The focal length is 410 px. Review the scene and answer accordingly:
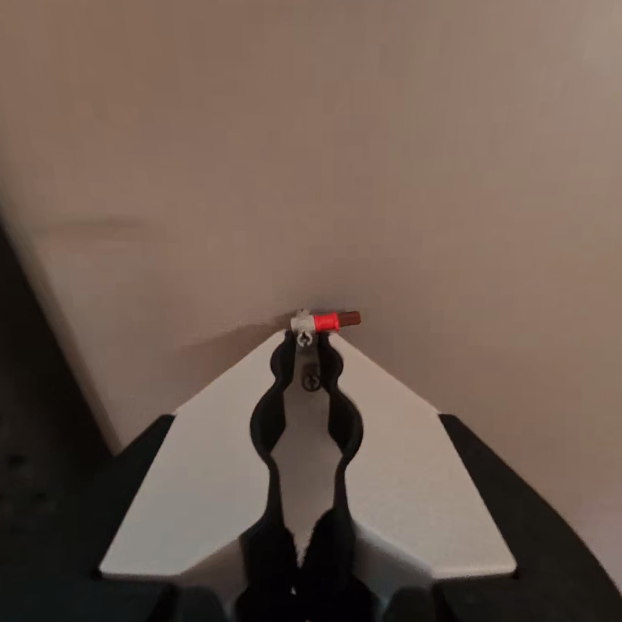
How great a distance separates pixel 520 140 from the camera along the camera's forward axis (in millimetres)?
133

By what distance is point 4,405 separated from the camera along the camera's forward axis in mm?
160

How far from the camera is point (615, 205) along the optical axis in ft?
0.44

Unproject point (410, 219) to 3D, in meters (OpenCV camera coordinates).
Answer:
(0.033, -0.028, 0.143)

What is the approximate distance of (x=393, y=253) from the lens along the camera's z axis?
0.15 meters

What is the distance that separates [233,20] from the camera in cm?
13.2

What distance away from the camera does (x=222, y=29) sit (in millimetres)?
133

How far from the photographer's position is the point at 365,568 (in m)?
0.06

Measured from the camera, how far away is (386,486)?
0.239 ft

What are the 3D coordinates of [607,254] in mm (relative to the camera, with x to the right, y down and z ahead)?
(97, -16, 139)

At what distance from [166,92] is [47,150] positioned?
0.05 metres

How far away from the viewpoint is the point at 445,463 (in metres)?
0.08

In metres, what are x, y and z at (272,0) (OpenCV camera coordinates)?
(-0.010, -0.082, 0.130)
